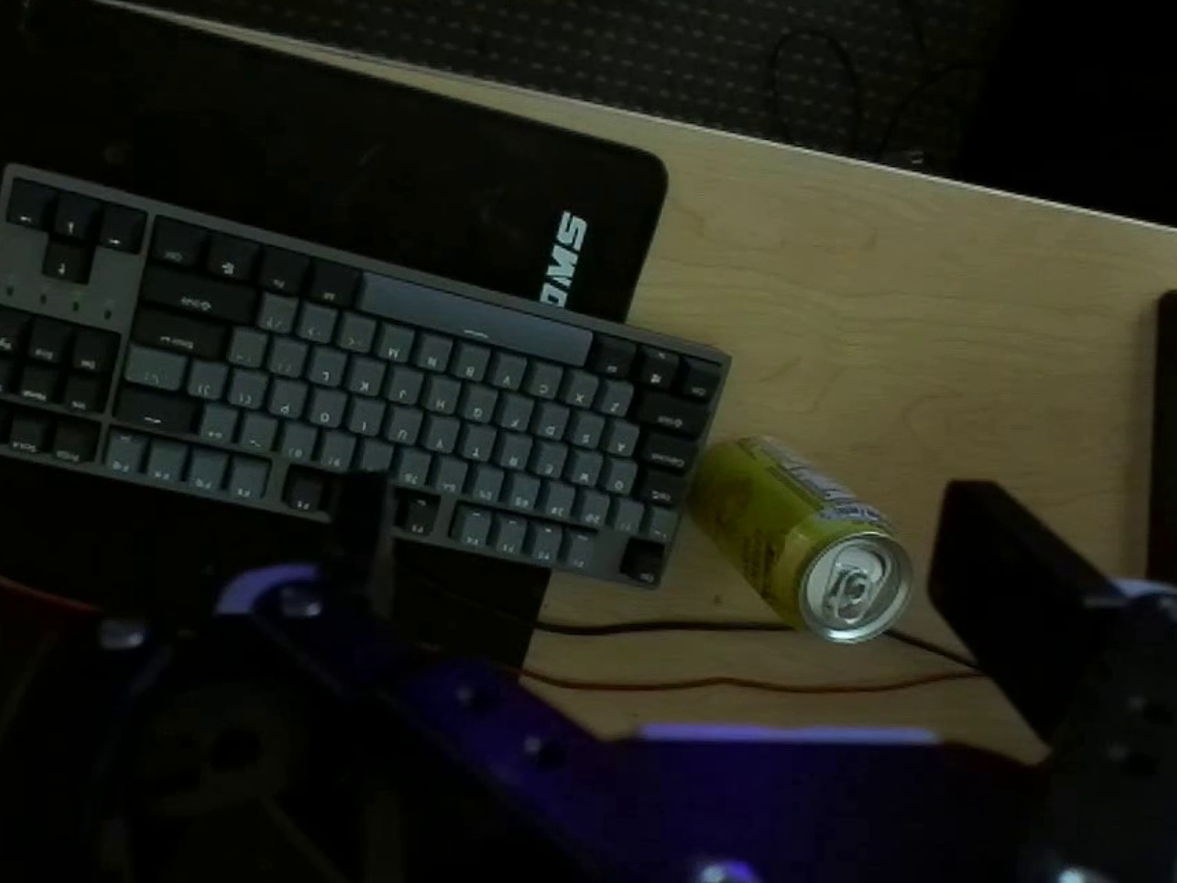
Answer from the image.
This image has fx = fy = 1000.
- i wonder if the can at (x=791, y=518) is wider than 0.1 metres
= No.
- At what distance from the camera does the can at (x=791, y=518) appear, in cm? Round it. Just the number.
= 46
